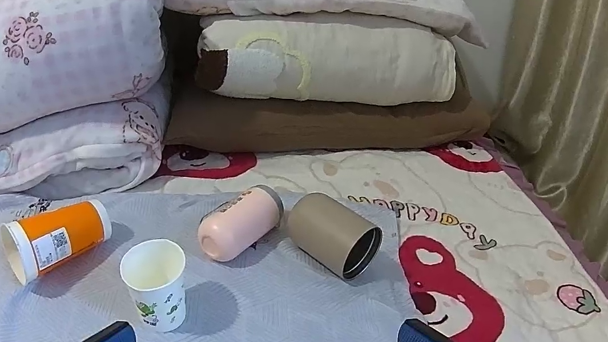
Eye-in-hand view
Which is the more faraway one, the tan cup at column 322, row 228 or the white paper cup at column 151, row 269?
The tan cup.

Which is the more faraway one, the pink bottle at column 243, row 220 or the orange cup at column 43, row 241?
The pink bottle.

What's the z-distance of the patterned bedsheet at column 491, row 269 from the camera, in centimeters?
Around 57.6 centimeters.

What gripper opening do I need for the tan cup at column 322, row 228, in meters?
Around 0.073 meters.

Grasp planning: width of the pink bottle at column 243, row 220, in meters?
Around 0.061 meters.

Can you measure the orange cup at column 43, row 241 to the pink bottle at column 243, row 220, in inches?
Around 9.6 inches.

